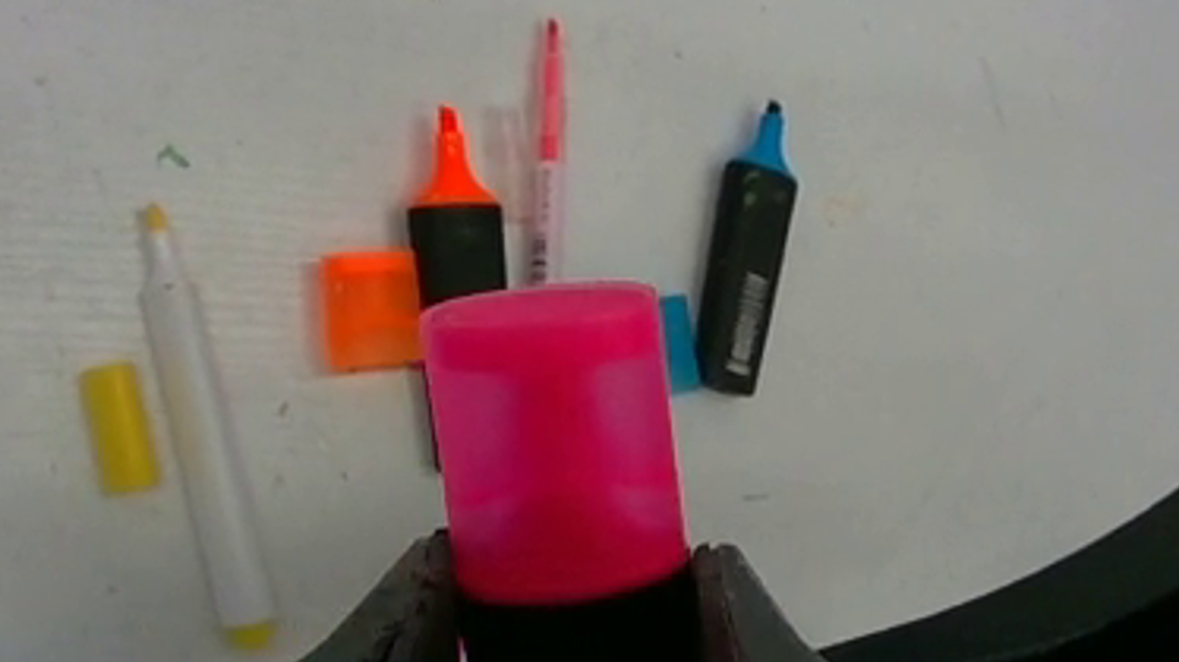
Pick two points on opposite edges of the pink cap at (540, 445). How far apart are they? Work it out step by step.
True span ≈ 2.6 cm
Opposite edges: (442, 458), (674, 429)
Span in pixels = √((674 - 442)² + (458 - 429)²) = 234 px
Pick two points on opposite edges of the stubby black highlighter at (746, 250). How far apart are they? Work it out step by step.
True span ≈ 9.9 cm
Opposite edges: (722, 387), (773, 102)
Span in pixels = √((773 - 722)² + (387 - 102)²) = 290 px
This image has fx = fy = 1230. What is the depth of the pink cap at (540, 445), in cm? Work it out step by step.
Depth = focal length × true span / span in pixels = 1230 × 2.6 / 234 = 13.7 cm
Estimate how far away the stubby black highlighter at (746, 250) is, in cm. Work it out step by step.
Depth = focal length × true span / span in pixels = 1230 × 9.9 / 290 = 42.0 cm
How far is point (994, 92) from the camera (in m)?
0.496
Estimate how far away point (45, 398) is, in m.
0.288
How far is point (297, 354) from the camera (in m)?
0.323
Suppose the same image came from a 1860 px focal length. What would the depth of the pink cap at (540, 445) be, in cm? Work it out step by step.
Depth = focal length × true span / span in pixels = 1860 × 2.6 / 234 = 20.7 cm
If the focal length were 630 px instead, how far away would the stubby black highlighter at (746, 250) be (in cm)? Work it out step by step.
Depth = focal length × true span / span in pixels = 630 × 9.9 / 290 = 21.5 cm
